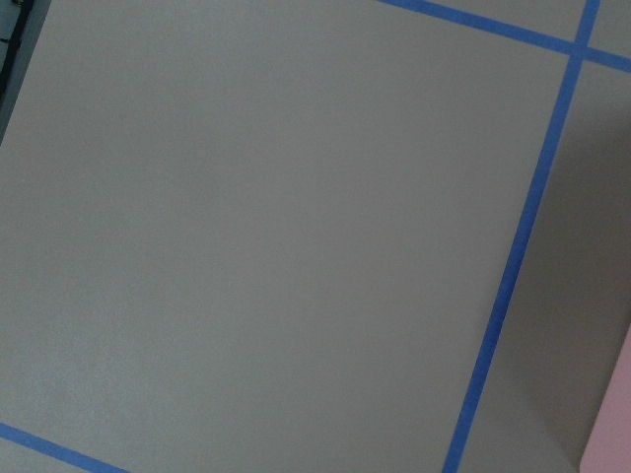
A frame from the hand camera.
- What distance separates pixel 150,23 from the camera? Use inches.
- Around 13.7 in
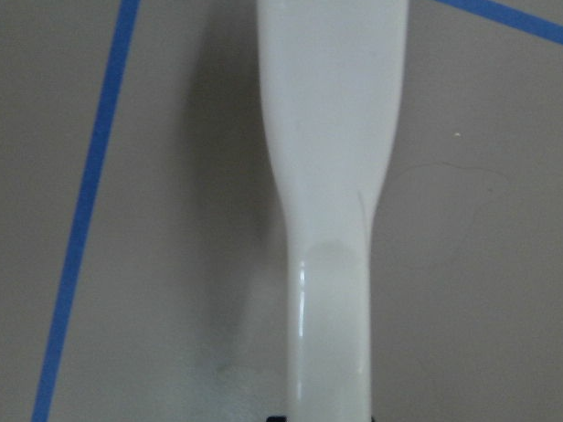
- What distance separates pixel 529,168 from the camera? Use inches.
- Around 10.4 in
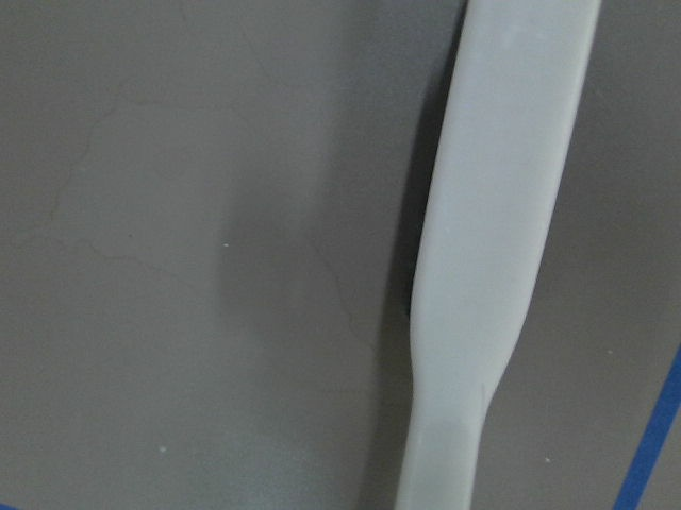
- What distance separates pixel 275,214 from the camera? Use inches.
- Around 8.4 in
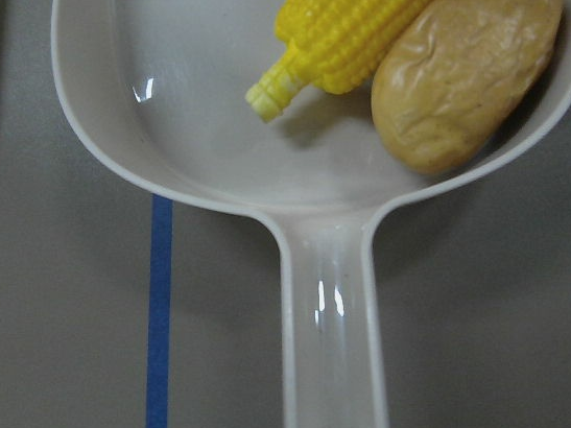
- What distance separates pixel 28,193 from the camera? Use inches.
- Around 9.6 in
